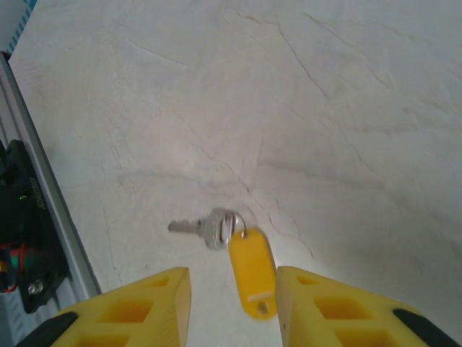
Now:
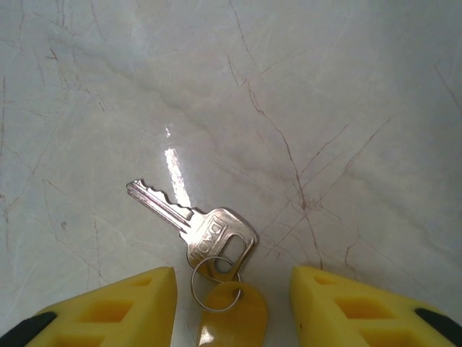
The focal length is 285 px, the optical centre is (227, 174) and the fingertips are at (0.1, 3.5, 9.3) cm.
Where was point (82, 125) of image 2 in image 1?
[141, 209]
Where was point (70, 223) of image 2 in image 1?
[149, 264]
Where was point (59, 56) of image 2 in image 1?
[123, 182]
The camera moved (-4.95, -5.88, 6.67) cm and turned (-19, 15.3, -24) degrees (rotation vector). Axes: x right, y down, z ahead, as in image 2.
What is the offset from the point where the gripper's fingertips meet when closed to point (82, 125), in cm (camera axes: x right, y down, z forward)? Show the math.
Same point in image 1: (141, 209)
Lens distortion: small
Corrected for the turn = (141, 209) rotated by (19, -15.3, 24) degrees = (58, 51)
Shift in y = 51 − 125 = -74 px
Pixels from centre = 51 − 174 = -123 px
Depth = (focal length × move down − pixels from centre × move ahead) / shift = (285 × (-5.88) − (-123) × 6.67) / (-74) = (-1675.8 − (-820.41)) / (-74) = -855.39 / (-74) = 11.6 cm
Right of the camera = (x − centre x) × depth / focal length = (82 − 227) × 11.6 / 285 = -5.9 cm
Down from the camera = (y − centre y) × depth / focal length = (125 − 174) × 11.6 / 285 = -2.0 cm
From the fingertips = (right, down, depth) − fingertips = (-5.9, -2.0, 11.6) − (0.1, 3.5, 9.3) = (-6.0, -5.5, 2.3) cm
Between the fingers? no
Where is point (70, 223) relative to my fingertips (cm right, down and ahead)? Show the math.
Same point in image 1: (149, 264)
Lens distortion: small
Corrected for the turn = (149, 264) rotated by (19, -15.3, 24) degrees = (50, 114)
Shift in y = 114 − 223 = -109 px
Pixels from centre = 114 − 174 = -60 px
Depth = (focal length × move down − pixels from centre × move ahead) / shift = (285 × (-5.88) − (-60) × 6.67) / (-109) = (-1675.8 − (-400.2)) / (-109) = -1275.6 / (-109) = 11.7 cm
Right of the camera = (x − centre x) × depth / focal length = (70 − 227) × 11.7 / 285 = -6.4 cm
Down from the camera = (y − centre y) × depth / focal length = (223 − 174) × 11.7 / 285 = 2.0 cm
From the fingertips = (right, down, depth) − fingertips = (-6.4, 2.0, 11.7) − (0.1, 3.5, 9.3) = (-6.5, -1.5, 2.4) cm
Between the fingers? no
